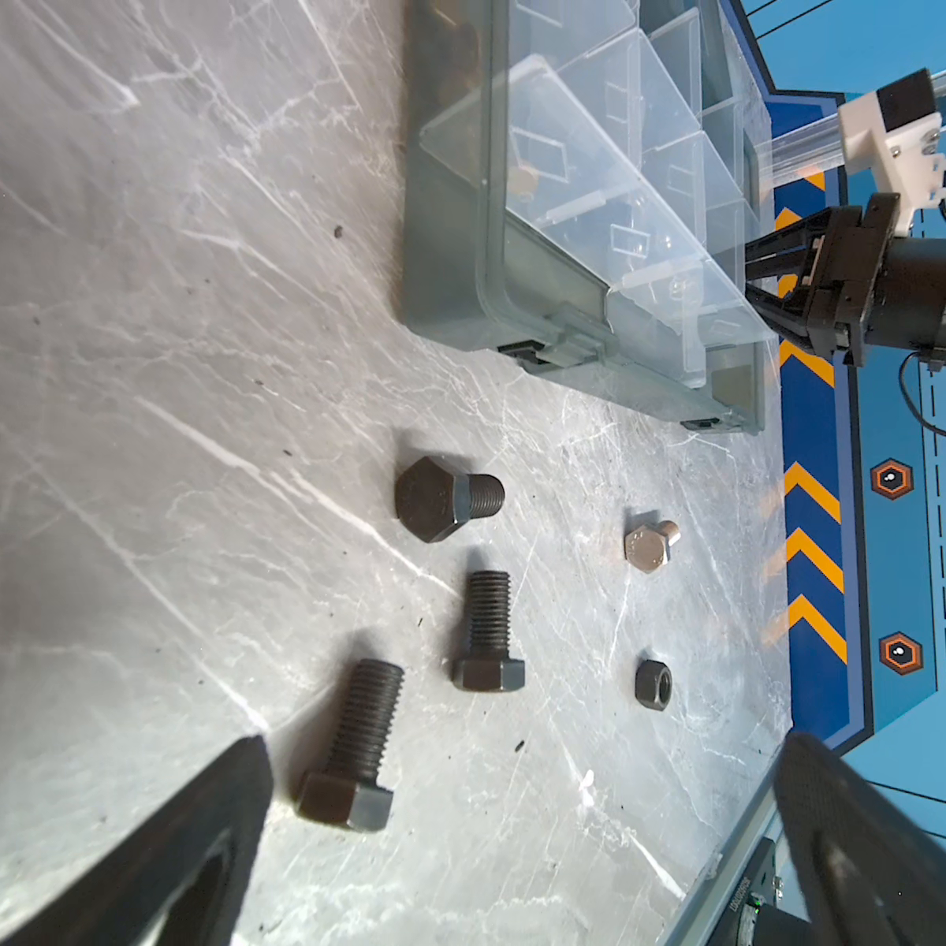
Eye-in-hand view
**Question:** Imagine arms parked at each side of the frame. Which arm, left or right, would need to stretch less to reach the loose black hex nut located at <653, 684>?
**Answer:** right

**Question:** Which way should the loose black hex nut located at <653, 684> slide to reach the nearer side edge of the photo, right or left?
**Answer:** right

